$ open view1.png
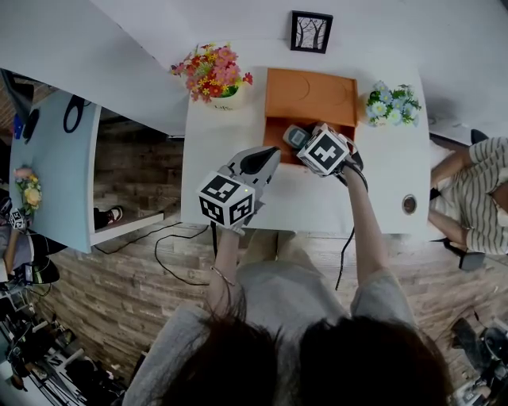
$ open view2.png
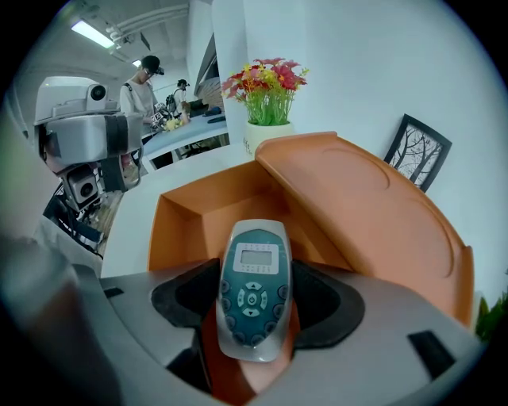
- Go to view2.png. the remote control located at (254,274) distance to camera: 3 inches.
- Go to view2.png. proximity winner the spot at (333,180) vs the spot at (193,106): The spot at (333,180).
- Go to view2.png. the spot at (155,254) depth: 3 inches.
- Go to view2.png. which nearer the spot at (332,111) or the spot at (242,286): The spot at (242,286).
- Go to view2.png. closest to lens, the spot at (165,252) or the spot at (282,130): The spot at (165,252).
